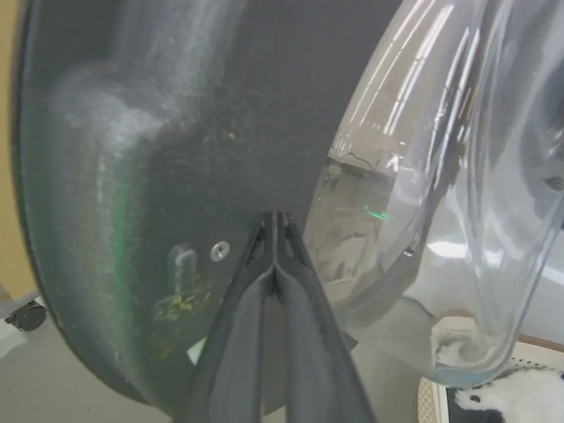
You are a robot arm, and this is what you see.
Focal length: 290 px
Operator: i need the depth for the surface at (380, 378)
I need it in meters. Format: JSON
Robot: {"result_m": 0.560}
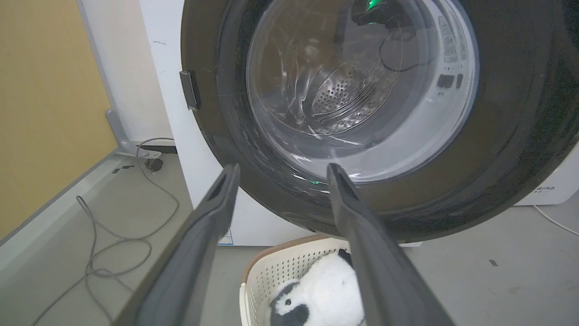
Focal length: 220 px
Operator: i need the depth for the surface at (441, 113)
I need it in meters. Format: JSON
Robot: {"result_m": 0.404}
